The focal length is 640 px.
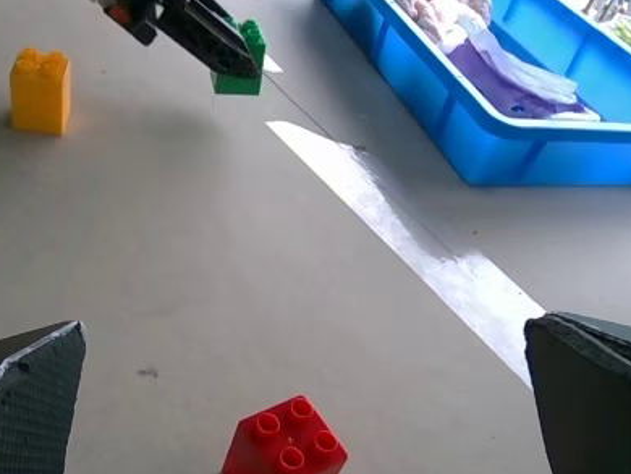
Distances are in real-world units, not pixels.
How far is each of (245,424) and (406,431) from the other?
9.2 centimetres

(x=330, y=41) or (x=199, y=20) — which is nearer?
(x=199, y=20)

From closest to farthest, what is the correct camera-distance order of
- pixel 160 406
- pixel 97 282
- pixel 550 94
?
pixel 160 406
pixel 97 282
pixel 550 94

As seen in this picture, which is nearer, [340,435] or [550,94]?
[340,435]

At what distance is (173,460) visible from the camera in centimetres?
24.3

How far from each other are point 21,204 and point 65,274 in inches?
2.24

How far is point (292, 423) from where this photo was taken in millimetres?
231

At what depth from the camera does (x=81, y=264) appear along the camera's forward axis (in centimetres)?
31.0

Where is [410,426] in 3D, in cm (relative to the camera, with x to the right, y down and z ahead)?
(4.3, 8.6, 29.0)

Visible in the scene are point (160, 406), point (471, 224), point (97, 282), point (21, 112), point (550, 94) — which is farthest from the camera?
point (550, 94)

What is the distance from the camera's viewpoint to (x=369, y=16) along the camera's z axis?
58.9 centimetres

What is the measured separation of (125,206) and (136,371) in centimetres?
11.7

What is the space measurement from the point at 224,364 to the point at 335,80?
32.6cm

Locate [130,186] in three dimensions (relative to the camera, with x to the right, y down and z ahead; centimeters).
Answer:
(-10.9, -2.9, 36.8)

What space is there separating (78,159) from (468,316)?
0.246 metres

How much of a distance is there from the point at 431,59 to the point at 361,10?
0.460ft

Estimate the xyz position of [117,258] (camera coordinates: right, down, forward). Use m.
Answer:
(-0.102, 0.011, 0.321)

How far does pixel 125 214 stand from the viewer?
13.73 inches

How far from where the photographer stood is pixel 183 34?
39.8 cm

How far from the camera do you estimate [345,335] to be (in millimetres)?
326

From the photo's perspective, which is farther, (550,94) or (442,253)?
(550,94)

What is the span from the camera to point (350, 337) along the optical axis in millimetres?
326

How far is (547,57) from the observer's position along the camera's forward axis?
0.710m
